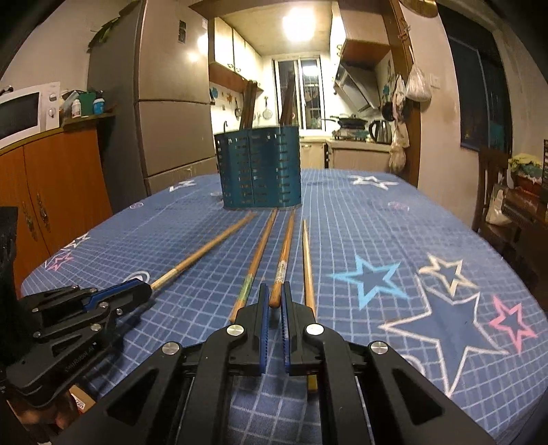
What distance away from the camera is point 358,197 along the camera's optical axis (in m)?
0.390

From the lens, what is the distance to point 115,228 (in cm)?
34.7

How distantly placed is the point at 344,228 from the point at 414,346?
187 millimetres

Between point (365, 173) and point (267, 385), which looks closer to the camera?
point (267, 385)

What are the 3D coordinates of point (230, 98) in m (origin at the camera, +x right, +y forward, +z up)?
(-0.617, 2.549, 1.945)

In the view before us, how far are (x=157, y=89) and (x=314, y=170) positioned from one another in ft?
2.573

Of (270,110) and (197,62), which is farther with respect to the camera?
(270,110)

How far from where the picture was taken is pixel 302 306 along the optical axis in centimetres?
9.6

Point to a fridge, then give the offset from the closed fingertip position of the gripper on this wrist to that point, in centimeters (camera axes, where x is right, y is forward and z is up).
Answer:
(171,113), offset (-48.3, 67.2, 60.5)

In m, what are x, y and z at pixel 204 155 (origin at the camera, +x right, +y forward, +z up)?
(-0.394, 1.119, 0.446)

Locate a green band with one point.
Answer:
[246,286]

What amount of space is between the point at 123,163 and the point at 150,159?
18.2 centimetres

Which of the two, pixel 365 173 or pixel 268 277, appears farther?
pixel 365 173

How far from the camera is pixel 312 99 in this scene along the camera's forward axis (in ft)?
9.516

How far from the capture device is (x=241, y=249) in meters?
0.242

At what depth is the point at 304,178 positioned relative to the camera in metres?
0.556

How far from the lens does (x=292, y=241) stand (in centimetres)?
24.9

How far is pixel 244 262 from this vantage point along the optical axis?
0.216 metres

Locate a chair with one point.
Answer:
[485,179]

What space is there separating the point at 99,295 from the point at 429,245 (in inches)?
13.43
